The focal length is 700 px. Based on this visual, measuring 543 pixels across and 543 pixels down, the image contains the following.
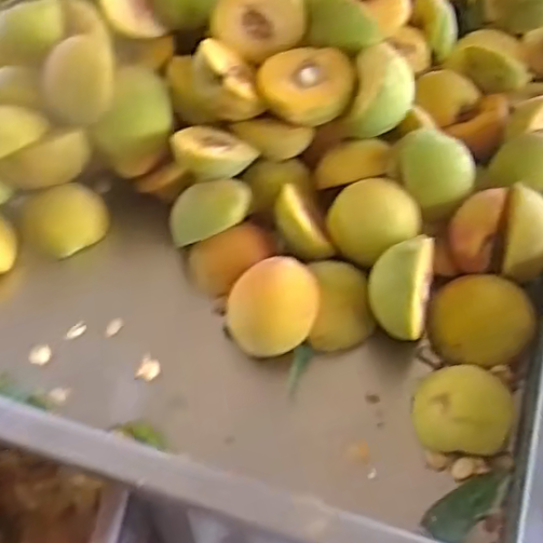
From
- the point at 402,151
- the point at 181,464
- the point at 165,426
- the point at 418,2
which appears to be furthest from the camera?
the point at 418,2

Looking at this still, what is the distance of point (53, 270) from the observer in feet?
1.718

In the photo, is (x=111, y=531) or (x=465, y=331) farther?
(x=111, y=531)

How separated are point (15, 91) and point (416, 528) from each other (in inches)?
15.44

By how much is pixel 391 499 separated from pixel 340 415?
0.191ft

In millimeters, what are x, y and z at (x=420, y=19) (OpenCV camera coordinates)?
(128, -215, 598)

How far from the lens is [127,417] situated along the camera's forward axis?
0.434 m

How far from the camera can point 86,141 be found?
506 millimetres

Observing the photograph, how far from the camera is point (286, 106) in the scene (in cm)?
47.4

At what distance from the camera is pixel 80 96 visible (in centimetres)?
48.4

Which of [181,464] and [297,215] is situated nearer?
[181,464]

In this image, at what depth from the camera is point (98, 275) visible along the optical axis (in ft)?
1.700

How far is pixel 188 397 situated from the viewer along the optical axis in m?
0.446

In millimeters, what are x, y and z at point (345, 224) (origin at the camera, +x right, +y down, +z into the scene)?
(51, -32, 477)

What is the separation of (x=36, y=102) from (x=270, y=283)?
21.5cm

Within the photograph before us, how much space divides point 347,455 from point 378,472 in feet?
0.071

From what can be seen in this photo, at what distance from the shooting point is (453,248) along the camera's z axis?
0.479 metres

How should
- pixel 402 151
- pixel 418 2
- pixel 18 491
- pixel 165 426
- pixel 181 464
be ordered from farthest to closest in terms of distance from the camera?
pixel 18 491 > pixel 418 2 > pixel 402 151 > pixel 165 426 > pixel 181 464

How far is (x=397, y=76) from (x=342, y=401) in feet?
0.725

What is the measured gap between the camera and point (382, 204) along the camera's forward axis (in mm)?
468

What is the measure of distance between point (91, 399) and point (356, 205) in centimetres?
21.3

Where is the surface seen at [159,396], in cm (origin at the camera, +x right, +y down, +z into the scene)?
(-7.1, 7.9, 44.7)
